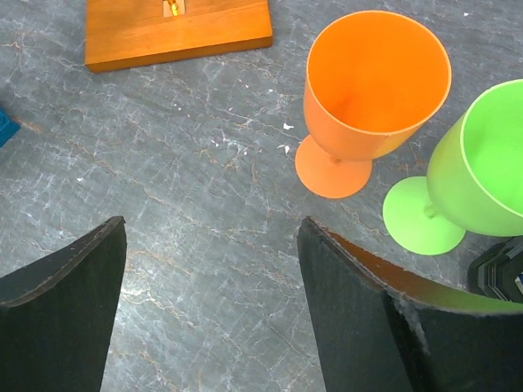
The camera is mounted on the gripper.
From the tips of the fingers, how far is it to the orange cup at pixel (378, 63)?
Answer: 19.4cm.
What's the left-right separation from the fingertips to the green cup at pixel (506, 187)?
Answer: Right by 20.8cm.
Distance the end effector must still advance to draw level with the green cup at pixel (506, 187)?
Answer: 8.5cm.
